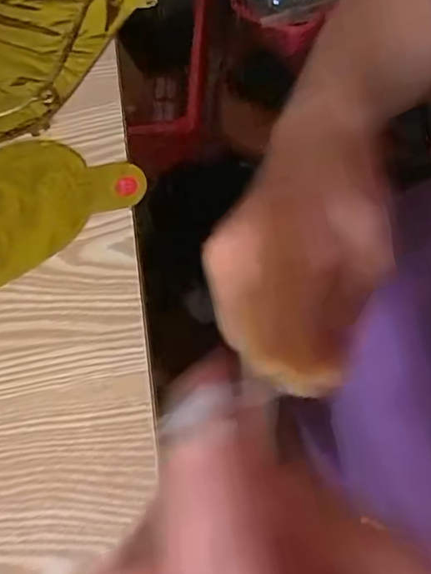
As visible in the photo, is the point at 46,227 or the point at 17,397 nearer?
the point at 17,397

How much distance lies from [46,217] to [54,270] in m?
0.042

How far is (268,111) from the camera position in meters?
0.853

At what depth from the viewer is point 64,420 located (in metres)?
0.313

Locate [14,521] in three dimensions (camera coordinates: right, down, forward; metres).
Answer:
(-0.107, 0.122, 0.301)

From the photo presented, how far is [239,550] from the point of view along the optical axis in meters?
0.104

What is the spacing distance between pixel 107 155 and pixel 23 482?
0.214 meters

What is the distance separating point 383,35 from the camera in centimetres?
28.6

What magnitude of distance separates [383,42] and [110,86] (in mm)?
212

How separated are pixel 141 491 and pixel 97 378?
0.067 meters

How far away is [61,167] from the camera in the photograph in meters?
0.371

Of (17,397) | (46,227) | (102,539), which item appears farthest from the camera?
(46,227)

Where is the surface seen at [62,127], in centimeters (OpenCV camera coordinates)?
(-11.6, -12.3, 37.9)

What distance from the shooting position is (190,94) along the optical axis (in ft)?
2.752

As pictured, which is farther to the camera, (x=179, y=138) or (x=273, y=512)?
(x=179, y=138)

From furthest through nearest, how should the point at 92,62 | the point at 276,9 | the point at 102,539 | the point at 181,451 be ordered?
1. the point at 276,9
2. the point at 92,62
3. the point at 102,539
4. the point at 181,451

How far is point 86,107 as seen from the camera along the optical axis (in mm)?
382

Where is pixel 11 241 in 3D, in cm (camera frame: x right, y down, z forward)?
(-13.9, -3.4, 35.4)

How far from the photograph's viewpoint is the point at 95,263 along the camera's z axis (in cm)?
34.2

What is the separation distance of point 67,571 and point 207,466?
0.219 meters

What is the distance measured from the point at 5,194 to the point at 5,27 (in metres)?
0.168

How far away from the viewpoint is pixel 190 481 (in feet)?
0.358
